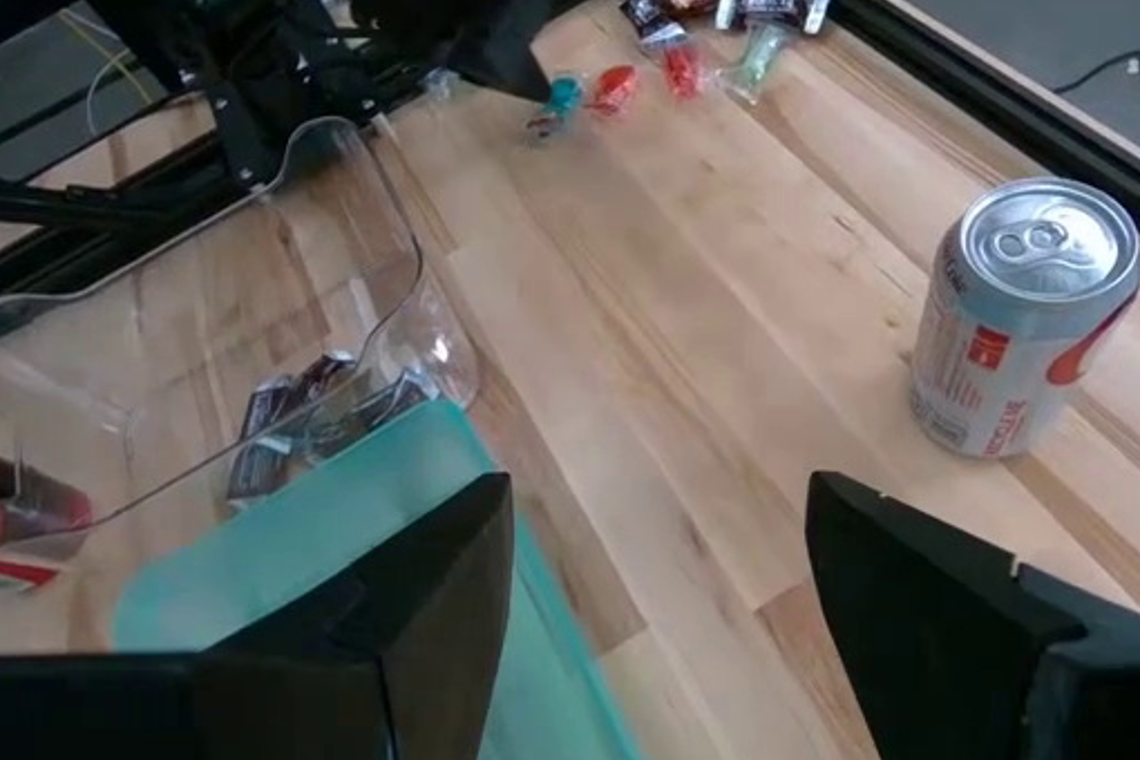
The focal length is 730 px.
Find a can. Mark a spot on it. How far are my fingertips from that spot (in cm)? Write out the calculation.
Where the fingertips would meet: at (673, 501), depth ≈ 10.9 cm
Can: at (1013, 311), depth ≈ 24.4 cm
Forward = object depth − fingertip depth = 24.4 − 10.9 = 13.5 cm
Right of the fingertips ≈ 12.8 cm
Down from the fingertips ≈ -4.1 cm
Total distance = √(forward² + right² + down²) = √(13.5² + 12.8² + (-4.1)²) = 19.0 cm
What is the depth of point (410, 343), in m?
0.44
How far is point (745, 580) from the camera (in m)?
0.34
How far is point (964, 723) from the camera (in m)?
0.07
